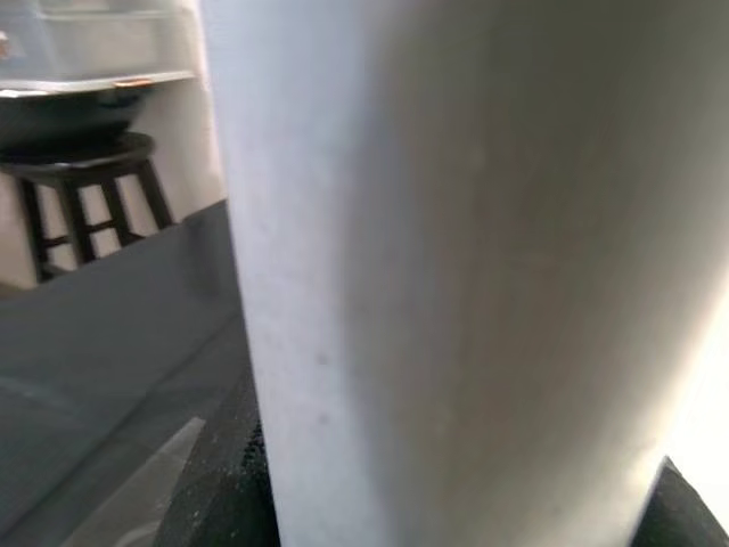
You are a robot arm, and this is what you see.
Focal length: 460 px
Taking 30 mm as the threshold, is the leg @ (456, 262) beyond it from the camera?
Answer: yes
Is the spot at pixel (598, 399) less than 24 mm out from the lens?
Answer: no
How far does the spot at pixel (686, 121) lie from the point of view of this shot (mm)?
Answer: 45
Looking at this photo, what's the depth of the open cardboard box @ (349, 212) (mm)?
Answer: can't see any open cardboard box
